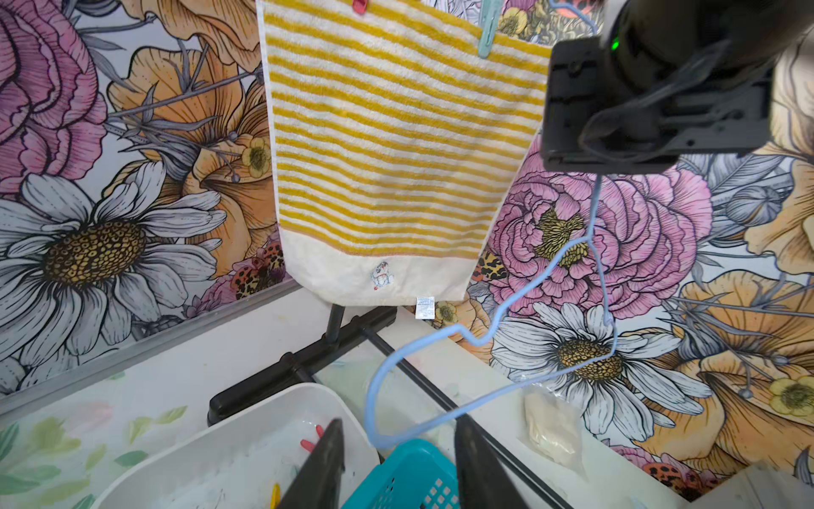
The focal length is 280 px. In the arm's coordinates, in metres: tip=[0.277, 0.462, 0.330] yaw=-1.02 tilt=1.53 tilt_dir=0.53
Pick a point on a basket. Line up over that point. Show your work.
Basket: at (413, 481)
Where the gripper would land: below the picture
Gap right in the picture ≈ 0.091 m
Gap up in the picture ≈ 0.111 m
Picture right, in the arm's axes = (cos(yaw), sin(yaw)) = (cos(-1.02), sin(-1.02)) = (0.523, -0.852)
Picture up, in the arm's axes = (-sin(yaw), cos(yaw)) = (0.852, 0.523)
Move = gap right × picture right + gap up × picture up = 0.091 × (0.523, -0.852) + 0.111 × (0.852, 0.523) = (0.142, -0.019) m
Goal = tip + move = (0.277, 0.462) + (0.142, -0.019) = (0.419, 0.443) m
Distance to move = √(0.142² + (-0.019)²) = 0.143 m
Lined up already (within 0.02 m)? 0.143 ≥ 0.02, so no
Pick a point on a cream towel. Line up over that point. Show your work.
Cream towel: at (405, 122)
Where the gripper would land: below the picture
Gap right in the picture ≈ -0.016 m
Gap up in the picture ≈ 0.239 m
Picture right, in the arm's axes = (cos(yaw), sin(yaw)) = (cos(-1.02), sin(-1.02)) = (0.523, -0.852)
Picture up, in the arm's axes = (-sin(yaw), cos(yaw)) = (0.852, 0.523)
Move = gap right × picture right + gap up × picture up = -0.016 × (0.523, -0.852) + 0.239 × (0.852, 0.523) = (0.195, 0.139) m
Goal = tip + move = (0.277, 0.462) + (0.195, 0.139) = (0.472, 0.601) m
Distance to move = √(0.195² + 0.139²) = 0.239 m
Lined up already (within 0.02 m)? 0.239 ≥ 0.02, so no
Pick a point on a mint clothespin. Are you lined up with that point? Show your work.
Mint clothespin: at (484, 45)
Where the gripper would land: below the picture
Gap right in the picture ≈ 0.033 m
Gap up in the picture ≈ 0.245 m
Picture right, in the arm's axes = (cos(yaw), sin(yaw)) = (cos(-1.02), sin(-1.02)) = (0.523, -0.852)
Picture up, in the arm's axes = (-sin(yaw), cos(yaw)) = (0.852, 0.523)
Move = gap right × picture right + gap up × picture up = 0.033 × (0.523, -0.852) + 0.245 × (0.852, 0.523) = (0.226, 0.100) m
Goal = tip + move = (0.277, 0.462) + (0.226, 0.100) = (0.503, 0.562) m
Distance to move = √(0.226² + 0.100²) = 0.247 m
Lined up (within 0.02 m)? 0.247 ≥ 0.02, so no
